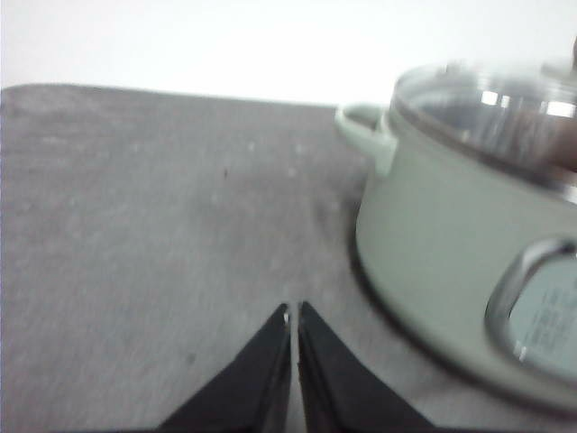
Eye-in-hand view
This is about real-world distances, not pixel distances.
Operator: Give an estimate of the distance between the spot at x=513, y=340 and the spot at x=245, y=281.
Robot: 18.6 cm
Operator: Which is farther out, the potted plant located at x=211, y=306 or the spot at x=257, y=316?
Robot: not in this picture
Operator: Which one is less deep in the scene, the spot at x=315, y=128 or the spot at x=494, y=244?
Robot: the spot at x=494, y=244
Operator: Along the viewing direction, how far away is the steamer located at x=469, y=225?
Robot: 21.3 cm
